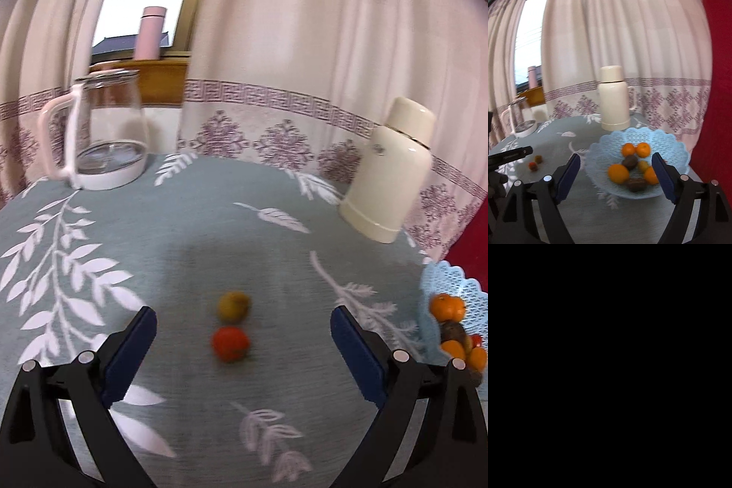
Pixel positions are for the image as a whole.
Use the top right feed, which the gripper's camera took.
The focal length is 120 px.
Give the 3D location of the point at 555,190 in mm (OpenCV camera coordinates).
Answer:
(-38, 46, 61)

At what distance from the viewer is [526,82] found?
72.0 centimetres

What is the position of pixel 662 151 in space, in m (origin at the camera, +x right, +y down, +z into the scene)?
(0.132, 0.075, 0.264)

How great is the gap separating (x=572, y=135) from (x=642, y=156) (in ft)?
0.929

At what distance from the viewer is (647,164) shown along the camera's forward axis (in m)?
0.223

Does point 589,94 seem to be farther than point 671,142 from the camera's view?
Yes

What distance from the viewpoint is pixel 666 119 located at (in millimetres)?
760

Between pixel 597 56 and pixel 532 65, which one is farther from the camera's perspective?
pixel 532 65

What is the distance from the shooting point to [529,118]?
50.8 cm

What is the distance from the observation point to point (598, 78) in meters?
0.627

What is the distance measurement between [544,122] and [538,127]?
0.061m

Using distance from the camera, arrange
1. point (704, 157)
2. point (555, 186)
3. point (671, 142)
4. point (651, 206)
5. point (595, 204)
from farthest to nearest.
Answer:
point (704, 157)
point (671, 142)
point (595, 204)
point (651, 206)
point (555, 186)

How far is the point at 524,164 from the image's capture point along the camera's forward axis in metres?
0.278

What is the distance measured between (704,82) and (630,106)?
0.750m

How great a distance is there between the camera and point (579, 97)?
0.660 m

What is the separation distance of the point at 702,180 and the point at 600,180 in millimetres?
1106

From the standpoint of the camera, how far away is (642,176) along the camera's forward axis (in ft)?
0.722
